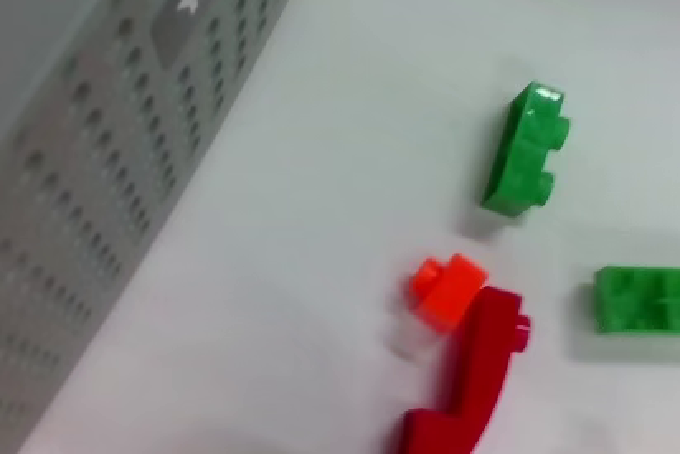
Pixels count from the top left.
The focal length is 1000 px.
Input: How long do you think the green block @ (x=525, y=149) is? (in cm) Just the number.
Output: 3.4
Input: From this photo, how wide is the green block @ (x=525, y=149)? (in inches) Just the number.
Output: 0.5
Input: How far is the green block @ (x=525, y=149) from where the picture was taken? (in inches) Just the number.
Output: 9.8
